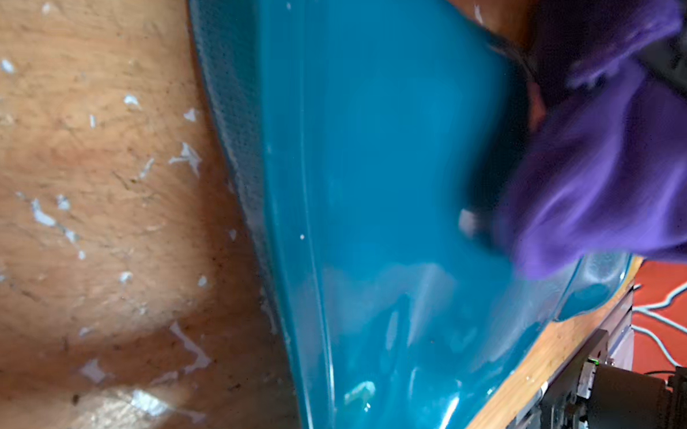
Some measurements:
Input: Seen from the camera, which is farther off, the surface at 617,389 or the surface at 102,218?
Output: the surface at 617,389
Input: Find out if the surface at 85,121 is farther than 0.05 m from the camera
(Y/N)
Output: Y
Input: How far away does the surface at 22,347 sit from the point where this was shot?
Output: about 0.073 m
Input: Give the 3D distance separating the surface at 112,129 and the surface at 128,90.
Output: about 0.010 m
Input: Please tell me the depth of the surface at 112,129 as seen from the camera.
Output: about 0.086 m
Input: depth from camera for the surface at 128,90
Output: about 0.088 m
Input: Can you tell how far the surface at 97,251 is from the camera?
Output: about 0.083 m
